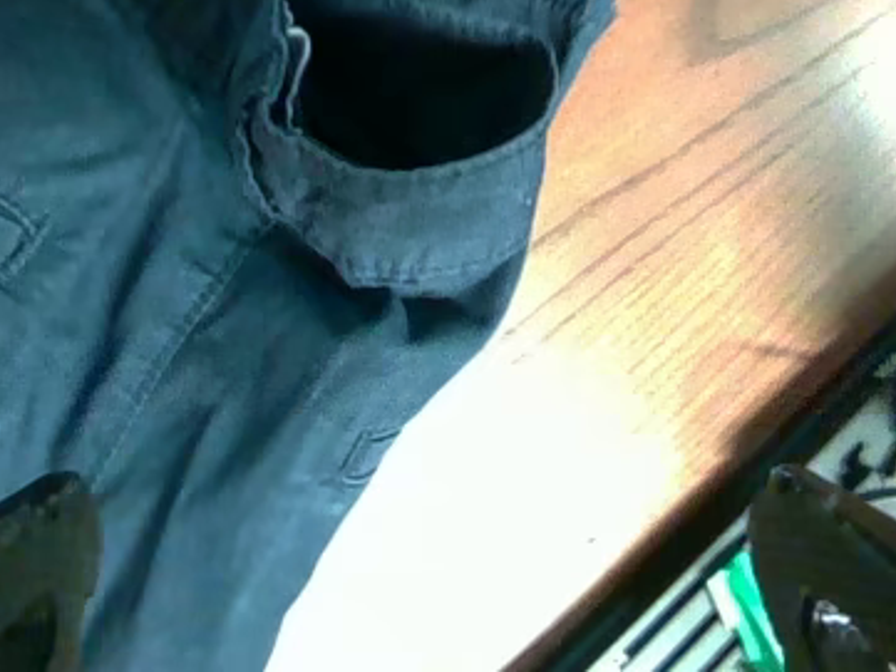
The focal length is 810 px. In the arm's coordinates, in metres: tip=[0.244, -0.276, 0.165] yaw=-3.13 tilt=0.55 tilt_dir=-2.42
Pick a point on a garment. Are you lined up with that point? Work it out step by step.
Garment: pixel (93, 102)
Where the gripper would land: (207, 295)
Offset right in the image ≈ -0.028 m
Offset up in the image ≈ 0.052 m
Image right, in the arm's axes = (cos(yaw), sin(yaw)) = (cos(-3.13), sin(-3.13)) = (-1.000, -0.012)
Image up, in the arm's axes = (-sin(yaw), cos(yaw)) = (0.012, -1.000)
Move = offset right × image right + offset up × image up = -0.028 × (-1.000, -0.012) + 0.052 × (0.012, -1.000) = (0.029, -0.052) m
New position = tip + move = (0.244, -0.276) + (0.029, -0.052) = (0.273, -0.328) m
Length of the move = √(0.029² + (-0.052)²) = 0.060 m
Lined up (within 0.02 m)? 0.060 ≥ 0.02, so no
